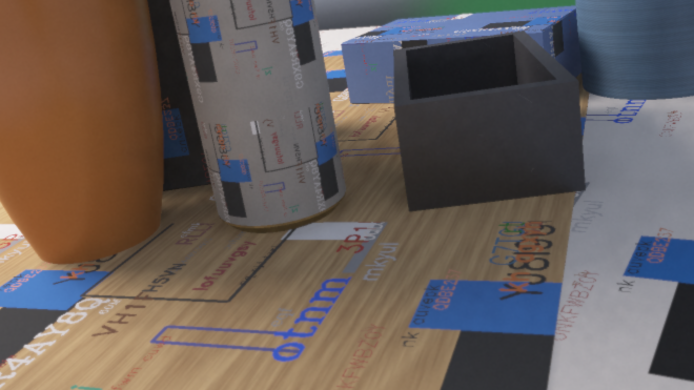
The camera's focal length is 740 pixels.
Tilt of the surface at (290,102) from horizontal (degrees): 90 degrees
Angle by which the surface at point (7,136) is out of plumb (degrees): 6 degrees
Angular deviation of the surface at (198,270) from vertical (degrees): 90 degrees
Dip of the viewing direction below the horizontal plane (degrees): 21 degrees
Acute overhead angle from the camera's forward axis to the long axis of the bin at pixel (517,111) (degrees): 7 degrees
